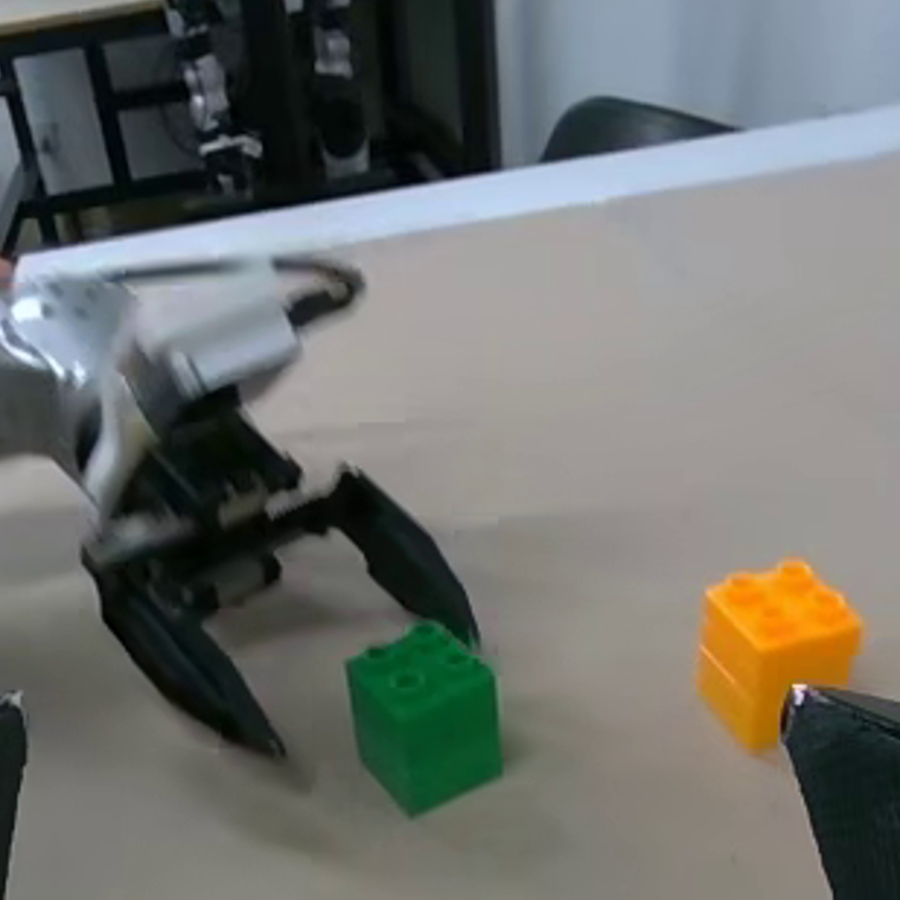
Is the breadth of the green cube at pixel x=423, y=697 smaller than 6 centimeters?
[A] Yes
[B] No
A
